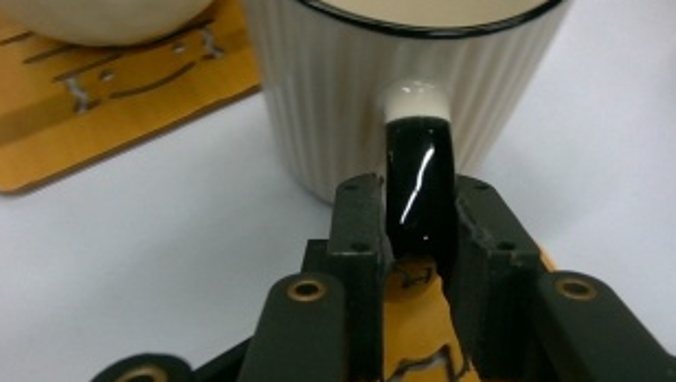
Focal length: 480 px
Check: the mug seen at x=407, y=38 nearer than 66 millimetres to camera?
No.

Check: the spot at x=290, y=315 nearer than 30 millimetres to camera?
No.

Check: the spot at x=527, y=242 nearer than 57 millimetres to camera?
No.

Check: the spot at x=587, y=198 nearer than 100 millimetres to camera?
No.

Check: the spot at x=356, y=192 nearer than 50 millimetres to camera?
No.

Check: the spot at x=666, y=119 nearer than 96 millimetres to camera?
No.

